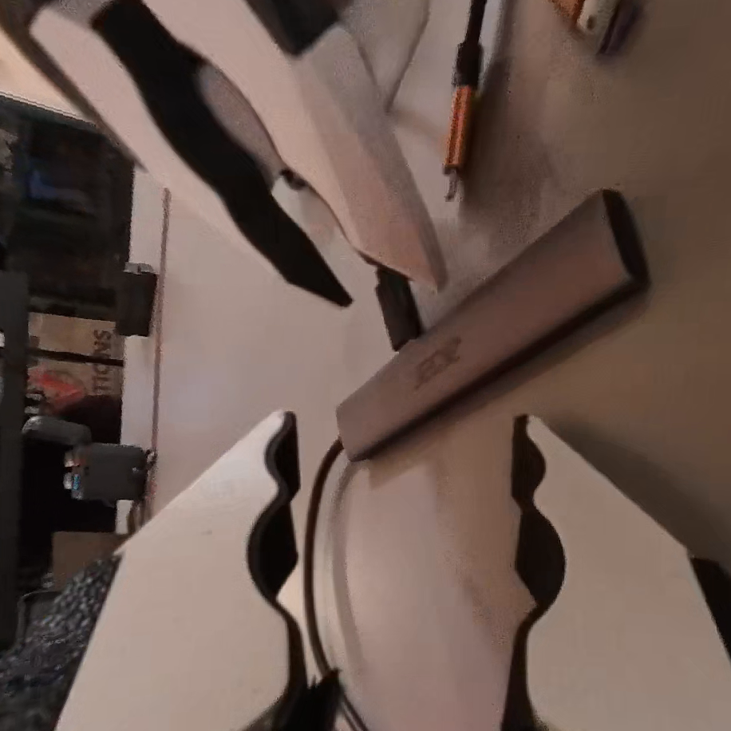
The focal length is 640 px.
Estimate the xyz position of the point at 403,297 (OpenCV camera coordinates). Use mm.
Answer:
(12, -18, 194)

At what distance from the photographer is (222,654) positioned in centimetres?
7.3

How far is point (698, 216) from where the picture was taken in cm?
12.5

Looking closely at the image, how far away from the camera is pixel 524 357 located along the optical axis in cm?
15.5

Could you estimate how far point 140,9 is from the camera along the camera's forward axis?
17.1 cm

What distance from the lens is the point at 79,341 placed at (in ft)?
13.035

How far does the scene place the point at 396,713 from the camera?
185mm

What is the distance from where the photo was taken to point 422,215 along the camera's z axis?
166mm

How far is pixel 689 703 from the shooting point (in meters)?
0.064

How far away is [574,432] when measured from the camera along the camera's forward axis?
0.142 m
